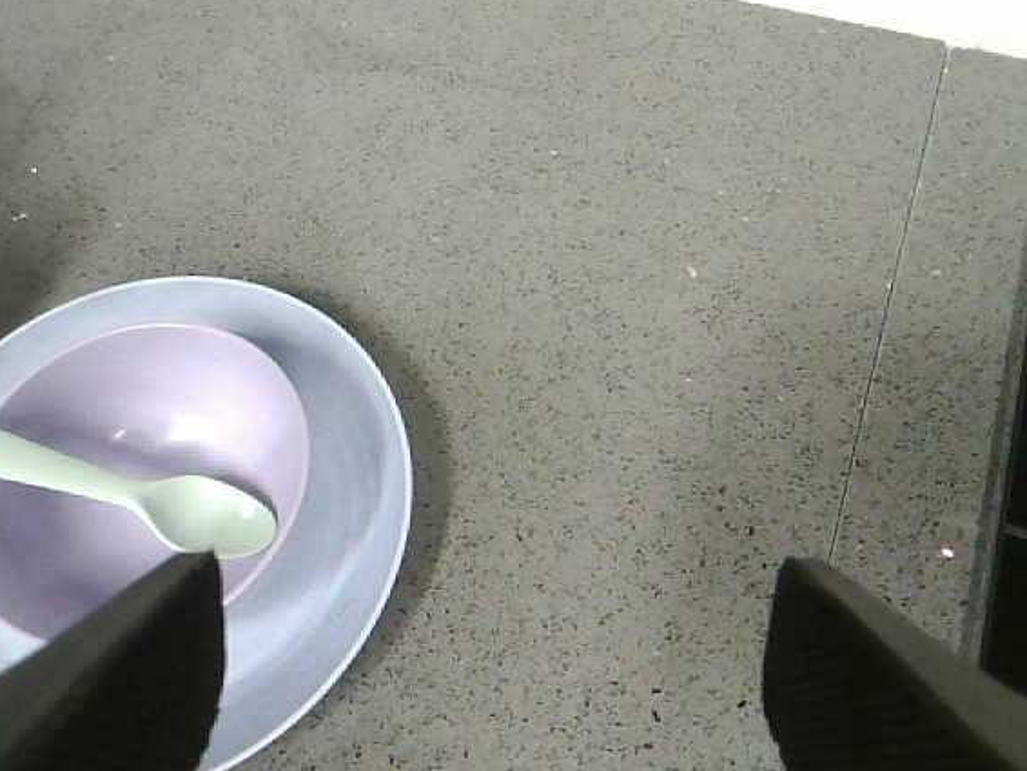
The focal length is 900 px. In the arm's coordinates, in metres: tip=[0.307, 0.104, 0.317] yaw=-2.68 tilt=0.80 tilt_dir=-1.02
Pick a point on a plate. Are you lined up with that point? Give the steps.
Plate: pixel (300, 623)
Where the gripper would land if lowered straight down: (552, 750)
Gap right in the image ≈ -0.102 m
Gap up in the image ≈ 0.047 m
Image right, in the arm's axes = (cos(yaw), sin(yaw)) = (cos(-2.68), sin(-2.68)) = (-0.895, -0.445)
Image up, in the arm's axes = (-sin(yaw), cos(yaw)) = (0.445, -0.895)
Move = gap right × image right + gap up × image up = -0.102 × (-0.895, -0.445) + 0.047 × (0.445, -0.895) = (0.112, 0.003) m
New position = tip + move = (0.307, 0.104) + (0.112, 0.003) = (0.419, 0.107) m
Distance to move = √(0.112² + 0.003²) = 0.112 m
Lined up (within 0.02 m)? 0.112 ≥ 0.02, so no
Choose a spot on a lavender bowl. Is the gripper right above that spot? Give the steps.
Lavender bowl: pixel (151, 401)
Where the gripper would land if lowered straight down: (552, 750)
Gap right in the image ≈ -0.178 m
Gap up in the image ≈ 0.143 m
Image right, in the arm's axes = (cos(yaw), sin(yaw)) = (cos(-2.68), sin(-2.68)) = (-0.895, -0.445)
Image up, in the arm's axes = (-sin(yaw), cos(yaw)) = (0.445, -0.895)
Move = gap right × image right + gap up × image up = -0.178 × (-0.895, -0.445) + 0.143 × (0.445, -0.895) = (0.223, -0.049) m
New position = tip + move = (0.307, 0.104) + (0.223, -0.049) = (0.530, 0.055) m
Distance to move = √(0.223² + (-0.049)²) = 0.228 m
Lined up (within 0.02 m)? 0.228 ≥ 0.02, so no
